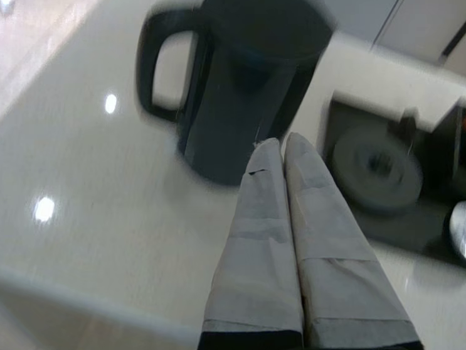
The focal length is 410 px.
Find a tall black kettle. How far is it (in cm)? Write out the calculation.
Position in the image: (262, 32)
Edges: (140, 34), (297, 107)
Apparent span = √((297 - 140)² + (107 - 34)²) = 173 px
True span ≈ 17.6 cm
Distance from the camera = focal length × true span / apparent span = 410 × 17.6 / 173 = 41.7 cm
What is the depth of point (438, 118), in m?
0.72
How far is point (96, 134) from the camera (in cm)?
55.3
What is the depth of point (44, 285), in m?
0.44
